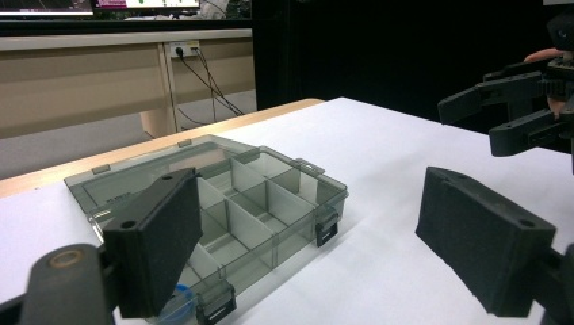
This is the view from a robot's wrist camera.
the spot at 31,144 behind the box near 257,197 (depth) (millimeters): 1614
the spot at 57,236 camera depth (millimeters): 278
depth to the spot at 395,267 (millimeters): 251
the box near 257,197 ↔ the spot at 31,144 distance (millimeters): 2310
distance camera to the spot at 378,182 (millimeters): 378
